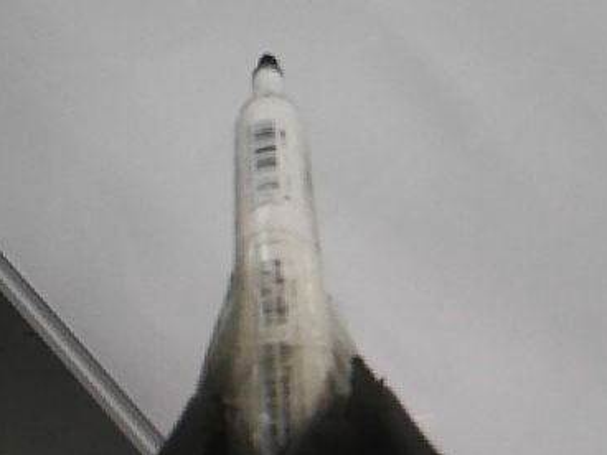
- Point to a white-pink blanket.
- I don't see any white-pink blanket in this image.
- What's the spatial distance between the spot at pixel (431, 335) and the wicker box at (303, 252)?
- This image doesn't seem to have a wicker box in it.
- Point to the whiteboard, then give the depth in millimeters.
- (550, 185), 307 mm
